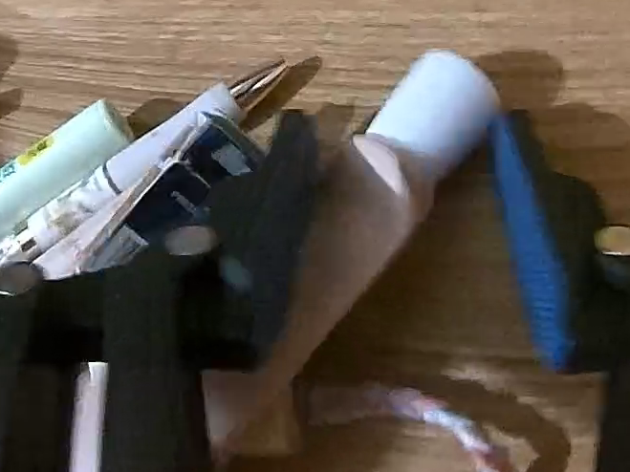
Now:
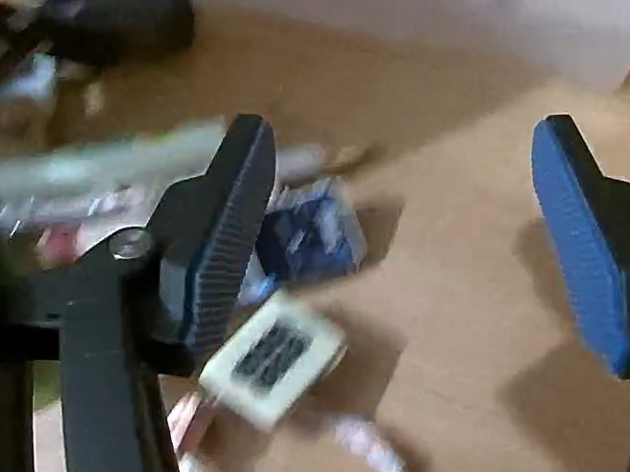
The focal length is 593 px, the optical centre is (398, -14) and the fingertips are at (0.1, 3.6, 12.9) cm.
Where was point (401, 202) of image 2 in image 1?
[359, 107]
